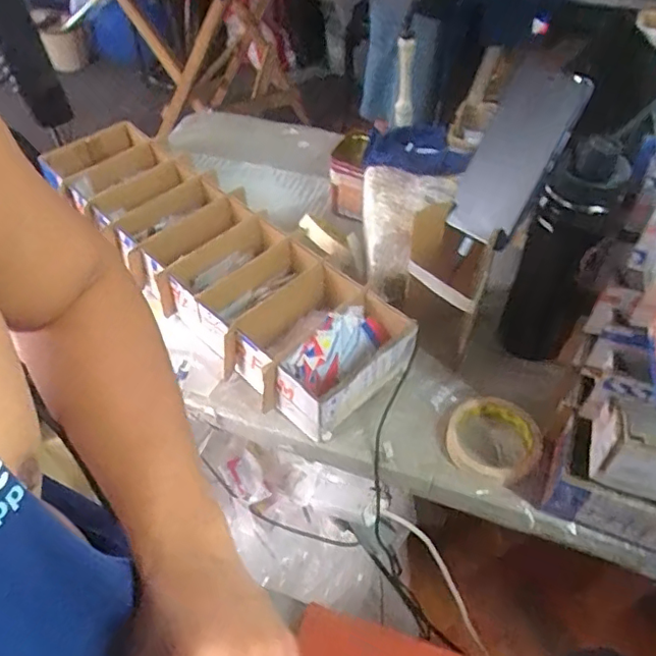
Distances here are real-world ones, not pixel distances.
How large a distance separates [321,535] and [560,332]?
45.2 centimetres

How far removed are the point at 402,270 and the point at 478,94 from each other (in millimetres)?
804

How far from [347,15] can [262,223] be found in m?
2.09

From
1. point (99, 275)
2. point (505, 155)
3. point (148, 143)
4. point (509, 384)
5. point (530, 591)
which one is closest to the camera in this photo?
point (99, 275)

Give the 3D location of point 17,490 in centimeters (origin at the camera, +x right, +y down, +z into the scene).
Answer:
(-11.3, 5.9, 21.0)

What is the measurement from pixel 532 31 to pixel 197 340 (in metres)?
1.16

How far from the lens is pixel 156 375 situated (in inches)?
15.20

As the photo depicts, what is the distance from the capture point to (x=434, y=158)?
0.79 m

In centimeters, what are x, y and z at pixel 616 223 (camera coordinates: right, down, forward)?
(28.8, -10.4, 57.3)

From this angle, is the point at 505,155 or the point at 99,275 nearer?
the point at 99,275

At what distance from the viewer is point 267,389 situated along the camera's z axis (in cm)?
63.6

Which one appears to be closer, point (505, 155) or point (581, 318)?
point (581, 318)

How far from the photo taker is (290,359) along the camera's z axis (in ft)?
2.07

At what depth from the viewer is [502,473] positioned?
0.58 meters

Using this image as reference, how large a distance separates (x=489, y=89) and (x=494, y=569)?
43.63 inches

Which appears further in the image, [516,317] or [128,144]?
[128,144]

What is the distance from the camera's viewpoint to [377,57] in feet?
4.87

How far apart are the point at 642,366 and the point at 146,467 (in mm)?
431

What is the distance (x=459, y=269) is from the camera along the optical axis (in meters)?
0.60

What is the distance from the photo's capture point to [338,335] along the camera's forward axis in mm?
664

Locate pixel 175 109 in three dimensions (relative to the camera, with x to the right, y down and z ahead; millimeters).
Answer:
(-548, -786, 2069)

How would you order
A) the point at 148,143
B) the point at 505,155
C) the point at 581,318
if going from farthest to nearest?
the point at 505,155 → the point at 148,143 → the point at 581,318

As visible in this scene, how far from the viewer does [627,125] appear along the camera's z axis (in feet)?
2.01
